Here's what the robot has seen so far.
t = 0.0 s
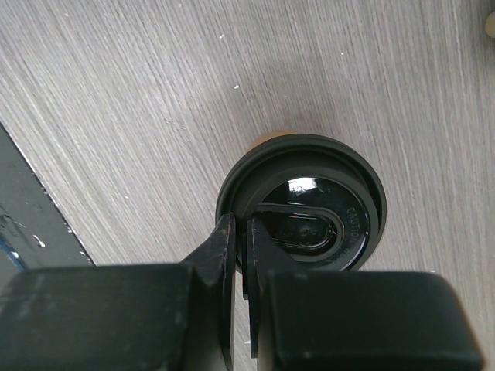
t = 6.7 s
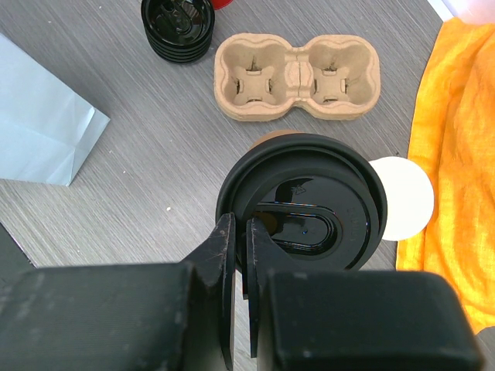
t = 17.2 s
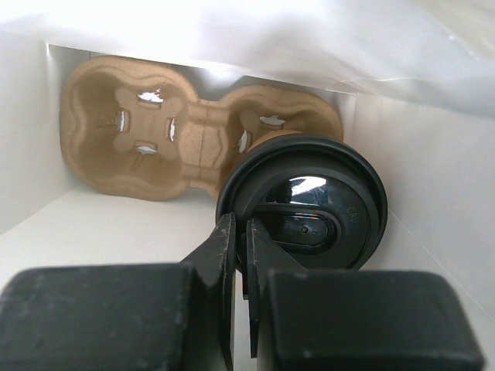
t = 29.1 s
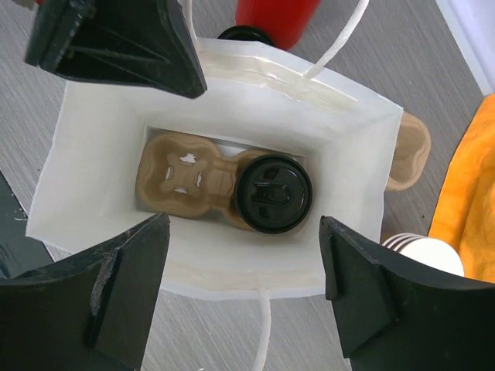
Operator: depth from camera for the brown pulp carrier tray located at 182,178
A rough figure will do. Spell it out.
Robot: Four hundred thirty-two millimetres.
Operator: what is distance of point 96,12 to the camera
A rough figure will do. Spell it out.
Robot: One hundred twenty millimetres.
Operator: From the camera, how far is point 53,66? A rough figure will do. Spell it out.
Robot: One hundred twenty-seven millimetres.
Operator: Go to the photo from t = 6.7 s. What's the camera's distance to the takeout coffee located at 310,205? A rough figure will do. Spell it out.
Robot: One hundred forty-three millimetres.
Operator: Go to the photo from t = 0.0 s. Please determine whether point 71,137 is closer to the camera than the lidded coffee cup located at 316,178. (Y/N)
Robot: N.
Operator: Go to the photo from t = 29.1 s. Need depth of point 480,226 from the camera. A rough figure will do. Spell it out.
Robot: Four hundred twenty-six millimetres.
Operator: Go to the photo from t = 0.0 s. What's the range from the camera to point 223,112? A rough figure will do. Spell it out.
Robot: Two hundred twenty-five millimetres.
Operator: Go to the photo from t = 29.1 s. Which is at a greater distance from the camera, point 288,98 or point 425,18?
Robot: Point 425,18.
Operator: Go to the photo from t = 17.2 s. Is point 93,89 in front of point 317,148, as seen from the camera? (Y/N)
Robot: N.
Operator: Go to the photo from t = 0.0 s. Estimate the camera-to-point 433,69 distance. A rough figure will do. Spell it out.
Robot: Two hundred nineteen millimetres.
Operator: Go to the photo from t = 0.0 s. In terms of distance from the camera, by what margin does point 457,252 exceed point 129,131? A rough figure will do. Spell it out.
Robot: Fifty-three millimetres.
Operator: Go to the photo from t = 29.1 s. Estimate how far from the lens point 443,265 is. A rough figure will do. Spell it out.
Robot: Three hundred forty millimetres.
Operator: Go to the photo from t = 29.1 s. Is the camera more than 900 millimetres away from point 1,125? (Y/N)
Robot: N.
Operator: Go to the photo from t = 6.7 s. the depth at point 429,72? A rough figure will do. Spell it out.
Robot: Four hundred fifty-five millimetres.
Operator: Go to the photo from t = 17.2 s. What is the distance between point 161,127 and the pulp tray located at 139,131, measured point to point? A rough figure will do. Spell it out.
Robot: Twenty millimetres.
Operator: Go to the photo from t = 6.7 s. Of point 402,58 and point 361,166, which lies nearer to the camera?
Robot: Point 361,166.
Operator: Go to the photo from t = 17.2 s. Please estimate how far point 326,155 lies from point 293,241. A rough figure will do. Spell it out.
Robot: Forty-seven millimetres.
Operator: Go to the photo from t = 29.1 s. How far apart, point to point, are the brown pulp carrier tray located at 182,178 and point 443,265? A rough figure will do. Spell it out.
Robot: Three hundred forty-four millimetres.
